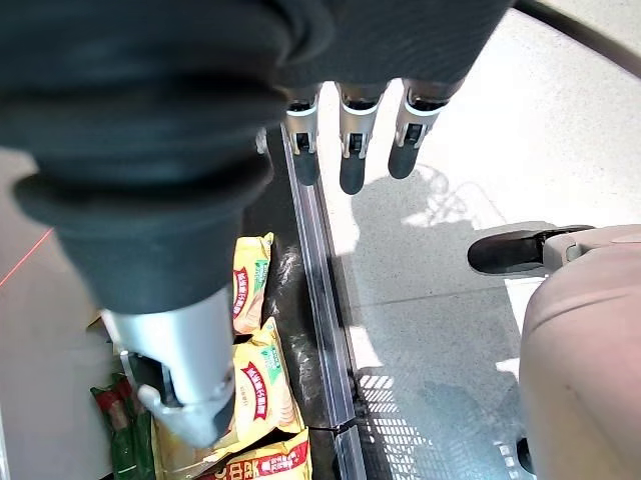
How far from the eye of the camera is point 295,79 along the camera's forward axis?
7.1 centimetres

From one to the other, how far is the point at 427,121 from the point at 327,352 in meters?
0.404

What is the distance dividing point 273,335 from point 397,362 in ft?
1.050

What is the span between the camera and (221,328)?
11.4cm

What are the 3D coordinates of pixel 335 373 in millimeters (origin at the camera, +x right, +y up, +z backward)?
(45, -179, -477)

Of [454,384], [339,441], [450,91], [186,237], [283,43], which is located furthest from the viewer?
[454,384]

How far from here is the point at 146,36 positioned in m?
0.049

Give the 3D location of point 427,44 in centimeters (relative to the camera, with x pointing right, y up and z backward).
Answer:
(2.5, 4.4, -6.6)

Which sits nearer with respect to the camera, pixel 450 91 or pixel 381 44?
pixel 381 44

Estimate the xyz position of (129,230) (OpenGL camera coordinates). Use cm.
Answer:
(-3.9, 0.6, -7.1)

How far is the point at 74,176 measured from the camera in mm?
66

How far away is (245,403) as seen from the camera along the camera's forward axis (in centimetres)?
41.5

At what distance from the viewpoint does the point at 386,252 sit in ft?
2.246

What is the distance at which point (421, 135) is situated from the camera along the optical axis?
144 mm

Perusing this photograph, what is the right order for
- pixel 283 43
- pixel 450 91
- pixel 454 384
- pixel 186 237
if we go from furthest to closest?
pixel 454 384
pixel 450 91
pixel 186 237
pixel 283 43

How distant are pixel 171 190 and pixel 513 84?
76.4 cm

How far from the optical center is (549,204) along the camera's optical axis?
585 millimetres

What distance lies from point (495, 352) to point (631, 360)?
534mm

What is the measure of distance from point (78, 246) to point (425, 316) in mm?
662

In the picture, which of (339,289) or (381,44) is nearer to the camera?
(381,44)

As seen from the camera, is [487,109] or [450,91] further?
[487,109]

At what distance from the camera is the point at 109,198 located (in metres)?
0.067

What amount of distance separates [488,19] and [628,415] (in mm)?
160
